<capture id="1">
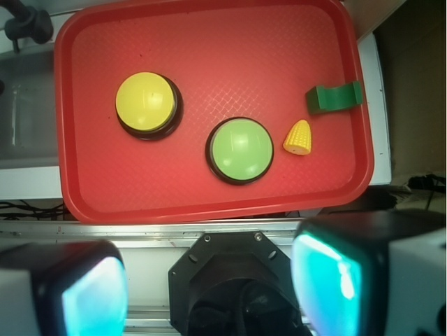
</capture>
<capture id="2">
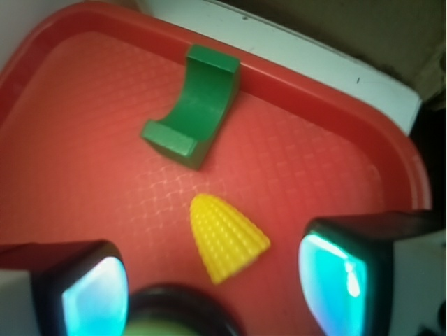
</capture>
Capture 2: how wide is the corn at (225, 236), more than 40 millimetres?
no
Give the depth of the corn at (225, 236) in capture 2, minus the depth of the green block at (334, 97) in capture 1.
-192 millimetres
